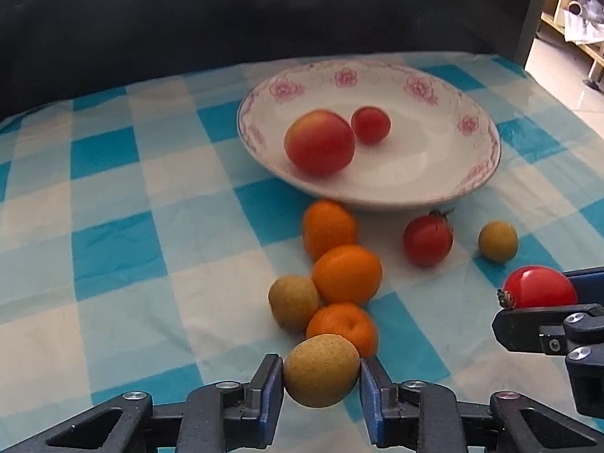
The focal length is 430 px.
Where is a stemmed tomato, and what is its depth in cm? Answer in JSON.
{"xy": [428, 239], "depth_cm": 23.1}
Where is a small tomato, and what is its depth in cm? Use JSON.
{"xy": [371, 125], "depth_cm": 28.8}
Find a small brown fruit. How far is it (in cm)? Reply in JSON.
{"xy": [322, 377], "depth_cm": 13.6}
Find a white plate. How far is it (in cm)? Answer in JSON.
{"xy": [463, 168], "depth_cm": 27.9}
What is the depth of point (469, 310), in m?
0.225
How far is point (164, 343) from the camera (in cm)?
19.8
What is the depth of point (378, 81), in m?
0.335
